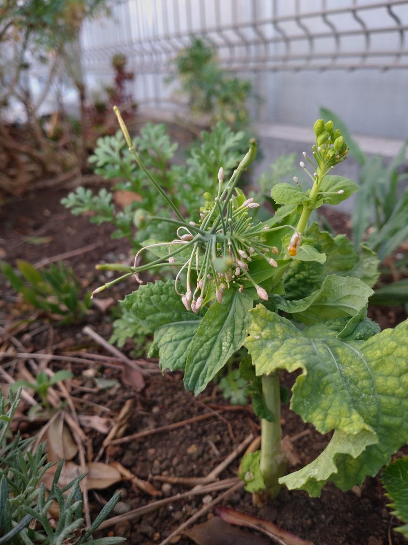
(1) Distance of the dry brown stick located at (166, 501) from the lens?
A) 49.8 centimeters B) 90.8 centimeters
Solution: A)
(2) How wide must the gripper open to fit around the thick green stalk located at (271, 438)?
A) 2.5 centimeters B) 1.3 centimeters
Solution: B)
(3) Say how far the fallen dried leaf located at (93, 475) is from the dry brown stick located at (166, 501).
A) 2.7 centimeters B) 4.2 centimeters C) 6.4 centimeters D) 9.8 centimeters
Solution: C)
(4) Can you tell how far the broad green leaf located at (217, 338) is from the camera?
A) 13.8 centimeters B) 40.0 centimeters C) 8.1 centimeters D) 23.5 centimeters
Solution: B)
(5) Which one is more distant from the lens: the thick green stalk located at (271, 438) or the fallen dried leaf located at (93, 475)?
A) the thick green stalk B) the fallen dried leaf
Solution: B)
